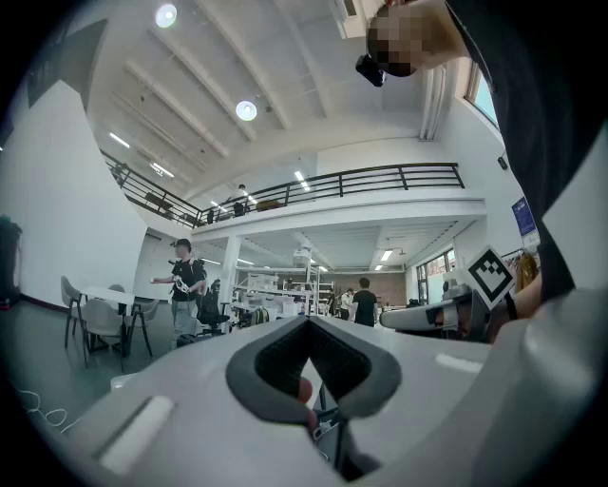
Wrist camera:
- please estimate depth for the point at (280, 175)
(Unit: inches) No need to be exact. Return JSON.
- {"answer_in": 214}
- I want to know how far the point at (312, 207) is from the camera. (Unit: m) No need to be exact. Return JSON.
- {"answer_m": 2.56}
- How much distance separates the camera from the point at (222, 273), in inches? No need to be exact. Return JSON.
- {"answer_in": 118}
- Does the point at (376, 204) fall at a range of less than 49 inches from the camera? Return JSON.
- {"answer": false}
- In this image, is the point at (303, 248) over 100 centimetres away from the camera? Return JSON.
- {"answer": true}
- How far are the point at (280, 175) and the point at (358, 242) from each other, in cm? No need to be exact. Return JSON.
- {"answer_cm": 401}
